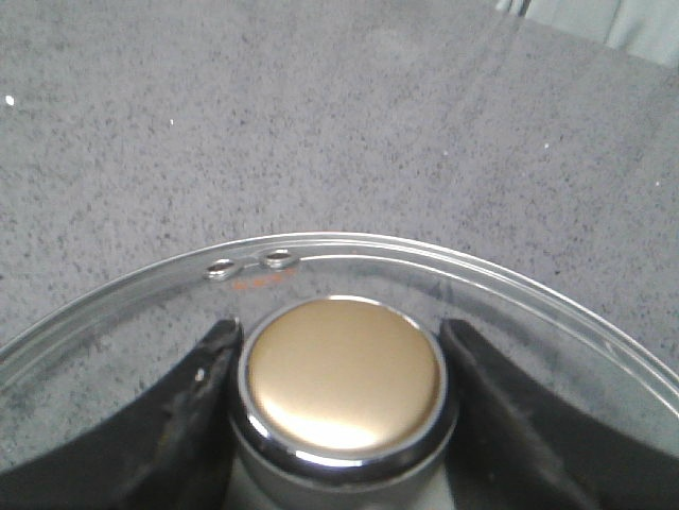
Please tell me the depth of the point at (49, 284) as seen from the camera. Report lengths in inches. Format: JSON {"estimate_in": 9}
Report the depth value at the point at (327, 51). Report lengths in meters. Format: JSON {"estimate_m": 0.42}
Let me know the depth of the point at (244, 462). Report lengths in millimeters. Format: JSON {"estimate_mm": 92}
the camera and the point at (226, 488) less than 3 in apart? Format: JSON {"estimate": false}
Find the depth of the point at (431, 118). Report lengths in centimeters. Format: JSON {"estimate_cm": 37}
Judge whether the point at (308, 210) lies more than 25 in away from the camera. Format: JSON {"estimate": false}
